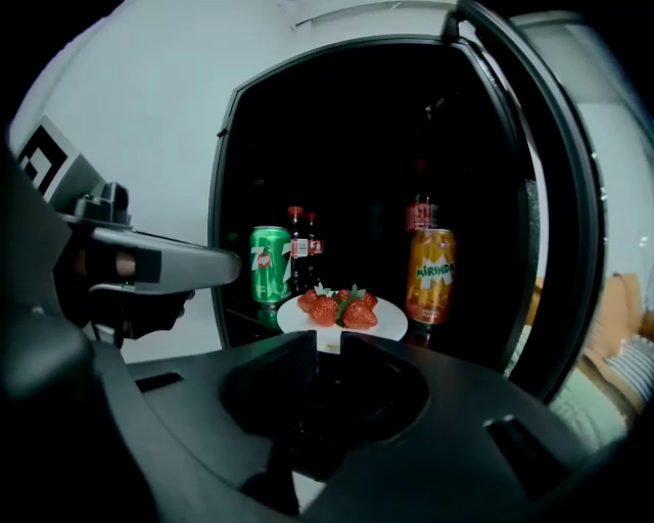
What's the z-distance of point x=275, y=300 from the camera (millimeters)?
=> 205 millimeters
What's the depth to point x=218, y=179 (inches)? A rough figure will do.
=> 7 inches
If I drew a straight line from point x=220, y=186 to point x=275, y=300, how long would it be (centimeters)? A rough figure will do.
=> 18 centimeters
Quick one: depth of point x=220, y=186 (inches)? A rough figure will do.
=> 7 inches
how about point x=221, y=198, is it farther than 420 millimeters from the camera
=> No
